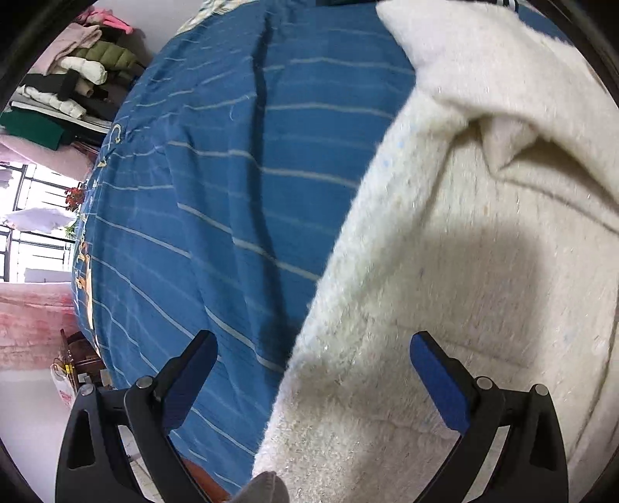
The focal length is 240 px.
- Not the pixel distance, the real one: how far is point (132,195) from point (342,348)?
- 32.8 centimeters.
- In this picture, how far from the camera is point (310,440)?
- 12.4 centimeters.
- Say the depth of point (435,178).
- 12.2 centimeters.
